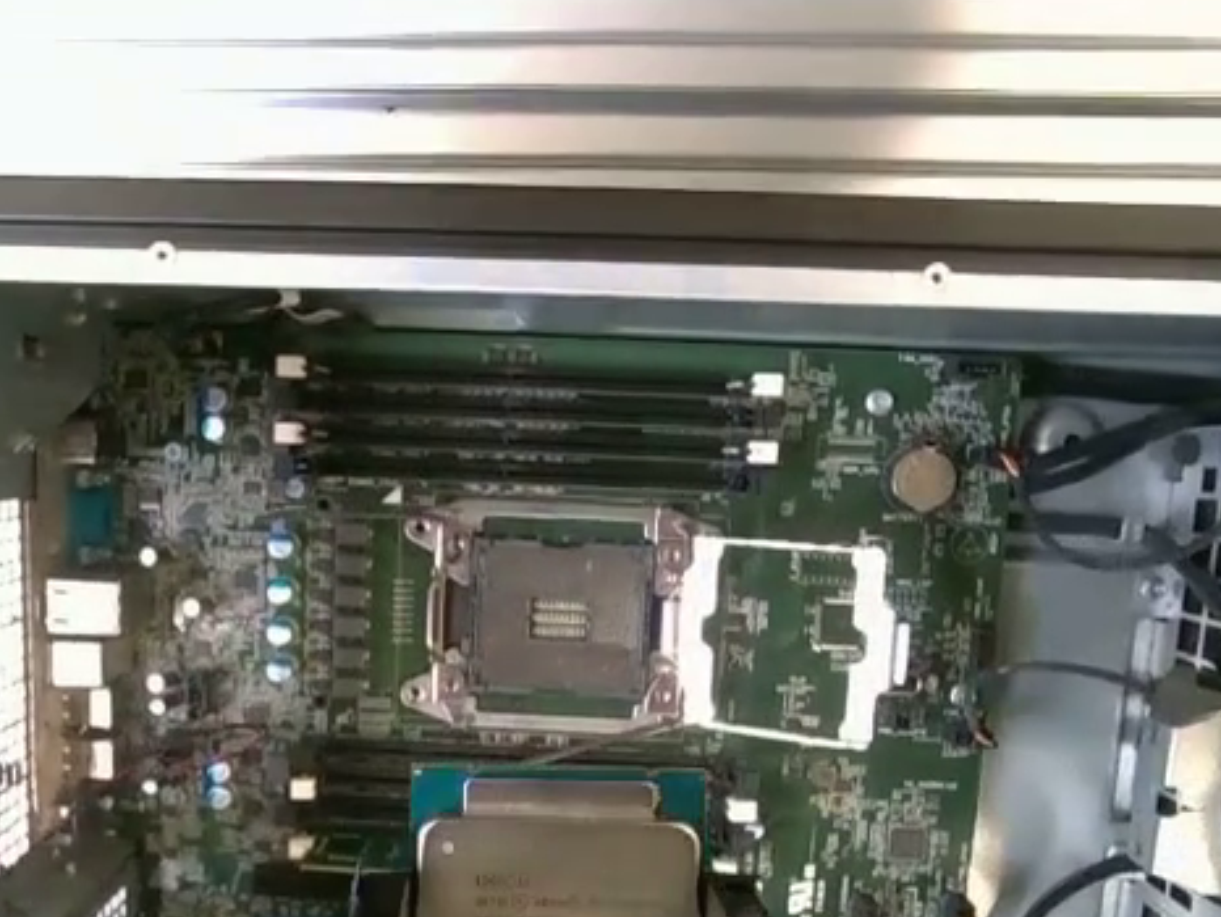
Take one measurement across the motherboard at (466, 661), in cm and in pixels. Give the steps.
Actual size ≈ 28.3 cm
Endpoints: (135, 658), (984, 667)
Size in pixels = sqrt((984 - 135)^2 + (667 - 658)^2) = 849 px
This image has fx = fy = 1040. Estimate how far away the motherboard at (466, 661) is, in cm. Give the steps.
Depth = focal length * actual size / size in pixels = 1040 * 28.3 / 849 = 34.7 cm
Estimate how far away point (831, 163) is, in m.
0.178
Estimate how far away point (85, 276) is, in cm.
18.8
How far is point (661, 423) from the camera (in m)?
0.333
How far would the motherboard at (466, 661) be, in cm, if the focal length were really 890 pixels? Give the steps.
Depth = focal length * actual size / size in pixels = 890 * 28.3 / 849 = 29.7 cm
